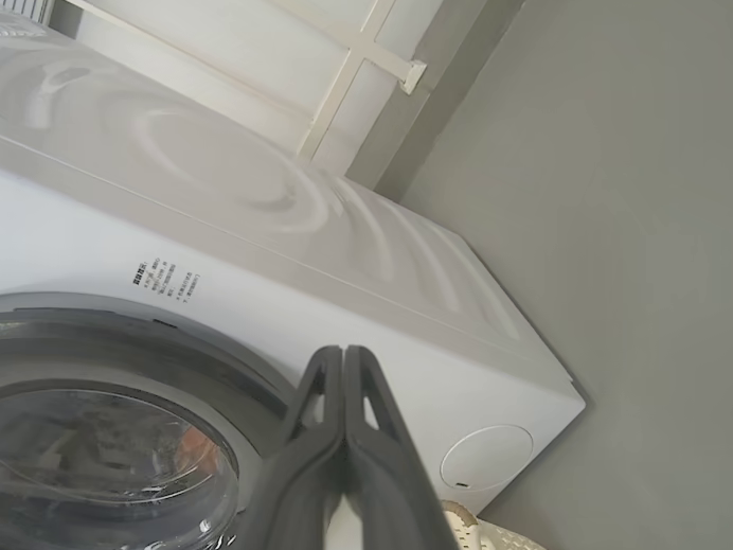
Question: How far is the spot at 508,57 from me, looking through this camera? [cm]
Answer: 110.0

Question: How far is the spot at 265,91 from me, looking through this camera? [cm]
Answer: 132.5

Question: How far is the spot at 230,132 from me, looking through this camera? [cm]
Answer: 72.0

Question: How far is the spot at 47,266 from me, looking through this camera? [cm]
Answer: 38.2

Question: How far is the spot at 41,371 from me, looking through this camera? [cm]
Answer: 40.7

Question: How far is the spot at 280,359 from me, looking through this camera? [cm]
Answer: 46.2

